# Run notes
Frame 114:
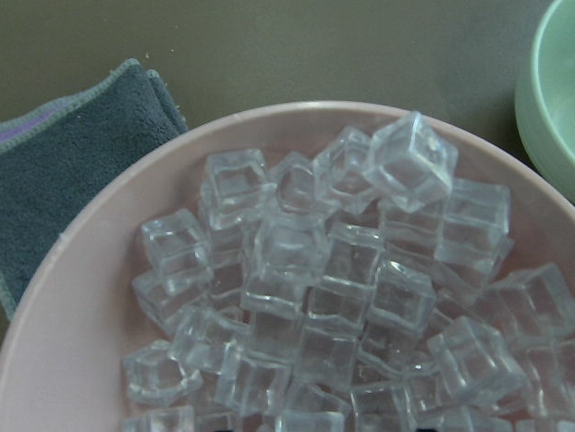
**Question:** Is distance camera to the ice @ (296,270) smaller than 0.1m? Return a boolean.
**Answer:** False

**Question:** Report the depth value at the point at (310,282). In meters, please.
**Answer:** I'd estimate 0.173m.

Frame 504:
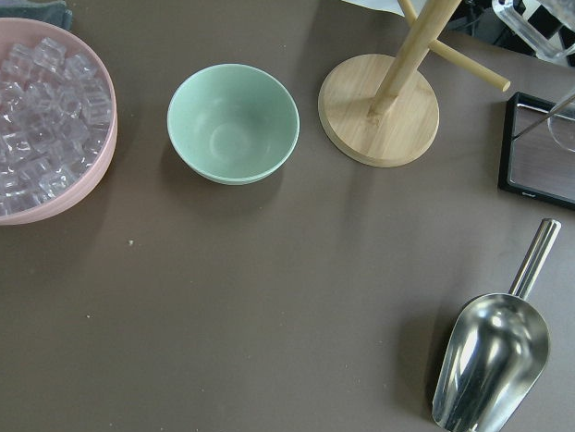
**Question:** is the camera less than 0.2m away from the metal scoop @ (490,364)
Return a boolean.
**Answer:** False

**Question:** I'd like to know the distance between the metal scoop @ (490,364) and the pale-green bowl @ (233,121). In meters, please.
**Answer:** About 0.374m.

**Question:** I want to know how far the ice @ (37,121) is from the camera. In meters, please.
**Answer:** Around 0.421m.

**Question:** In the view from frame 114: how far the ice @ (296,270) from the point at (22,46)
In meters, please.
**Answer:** I get 0.228m.

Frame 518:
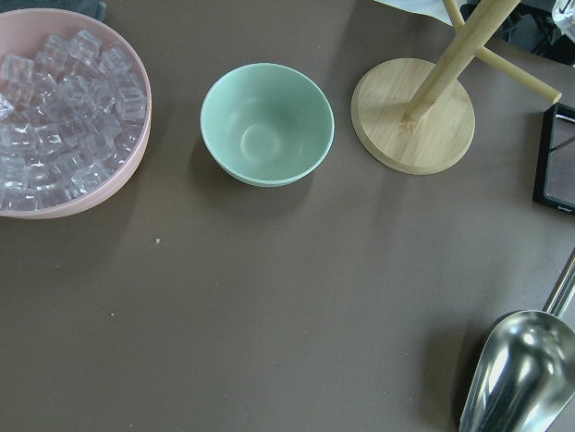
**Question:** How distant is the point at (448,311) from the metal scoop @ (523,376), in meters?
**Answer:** It's about 0.091m.

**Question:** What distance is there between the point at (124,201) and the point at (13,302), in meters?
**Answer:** Roughly 0.139m.

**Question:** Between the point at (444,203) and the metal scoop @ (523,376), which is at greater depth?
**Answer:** The point at (444,203) lies farther out.

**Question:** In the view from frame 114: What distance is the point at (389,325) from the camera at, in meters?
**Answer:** The depth is 0.169m.

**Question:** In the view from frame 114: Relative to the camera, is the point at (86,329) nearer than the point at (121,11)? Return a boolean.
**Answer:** True

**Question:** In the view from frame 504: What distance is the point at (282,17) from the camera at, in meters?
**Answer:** 0.549m, roughly.

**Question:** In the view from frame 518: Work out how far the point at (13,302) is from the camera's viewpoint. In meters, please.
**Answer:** Estimated at 0.406m.

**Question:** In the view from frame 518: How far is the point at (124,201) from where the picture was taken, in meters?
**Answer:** Looks like 0.445m.

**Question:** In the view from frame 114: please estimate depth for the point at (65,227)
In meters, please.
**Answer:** Close to 0.225m.

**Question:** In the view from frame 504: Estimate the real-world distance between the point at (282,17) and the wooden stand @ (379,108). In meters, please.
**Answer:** About 0.181m apart.

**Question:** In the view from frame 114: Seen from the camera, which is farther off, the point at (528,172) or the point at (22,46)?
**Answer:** The point at (22,46) is the more distant one.

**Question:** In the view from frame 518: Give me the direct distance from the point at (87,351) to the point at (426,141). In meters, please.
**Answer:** 0.419m or so.

